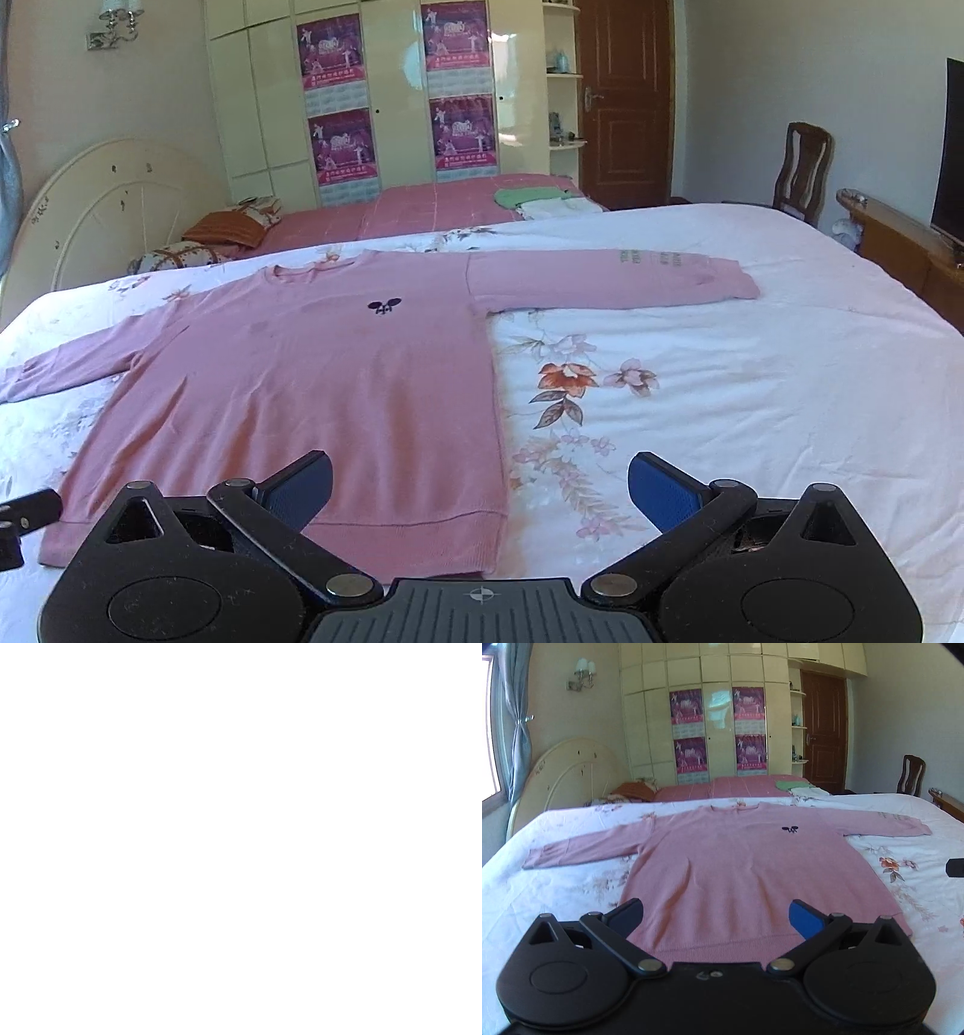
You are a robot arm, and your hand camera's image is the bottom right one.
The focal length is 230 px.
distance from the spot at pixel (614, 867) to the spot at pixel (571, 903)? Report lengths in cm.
It comes to 13.0 cm.
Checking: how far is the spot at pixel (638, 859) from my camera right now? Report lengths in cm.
The depth is 45.6 cm.
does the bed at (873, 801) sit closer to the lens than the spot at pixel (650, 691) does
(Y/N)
Y.
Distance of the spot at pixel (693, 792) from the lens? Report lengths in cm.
197.4 cm or so.
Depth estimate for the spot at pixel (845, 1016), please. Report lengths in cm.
About 3.7 cm.
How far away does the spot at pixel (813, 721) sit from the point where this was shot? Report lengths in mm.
It's about 2748 mm away.
